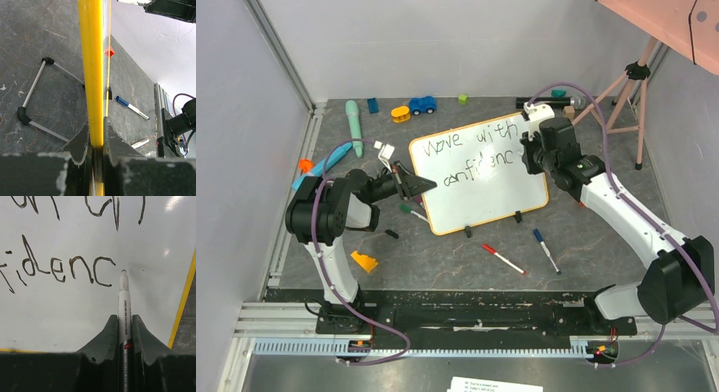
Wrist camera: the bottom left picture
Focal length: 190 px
I'm trying to tell which is farther from the camera, the white marker seen at [123, 298] or the point at [53, 243].
point at [53, 243]
Depth estimate for the point at [54, 259], please. I need it in m. Leave out the unit.
0.201
what is distance of the point at [153, 320] to the camera
I need it in m. Leave out the unit.
0.233
